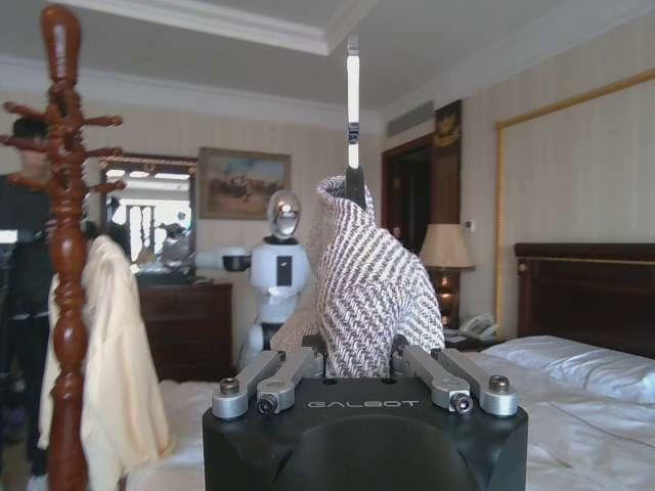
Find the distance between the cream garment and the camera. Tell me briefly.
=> The depth is 0.93m.
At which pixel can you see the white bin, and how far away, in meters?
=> I can't find the white bin in this picture.
